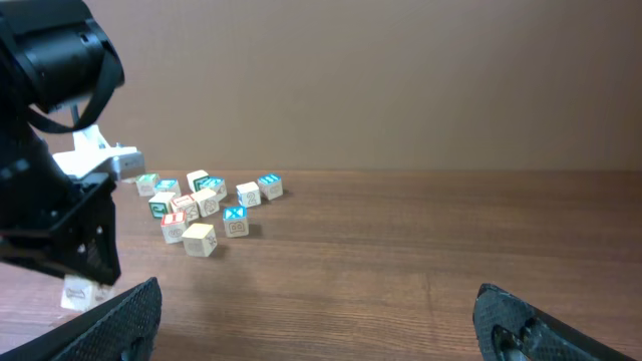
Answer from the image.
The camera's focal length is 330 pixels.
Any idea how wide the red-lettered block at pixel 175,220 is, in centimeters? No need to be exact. Roughly 3 centimeters.
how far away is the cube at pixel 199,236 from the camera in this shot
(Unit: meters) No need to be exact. Roughly 0.40 meters.
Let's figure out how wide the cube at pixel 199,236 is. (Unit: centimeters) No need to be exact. Roughly 4 centimeters.
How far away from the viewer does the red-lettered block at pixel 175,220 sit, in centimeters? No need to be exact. Roughly 44 centimeters.
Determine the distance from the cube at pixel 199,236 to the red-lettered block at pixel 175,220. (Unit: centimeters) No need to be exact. Roughly 6 centimeters.
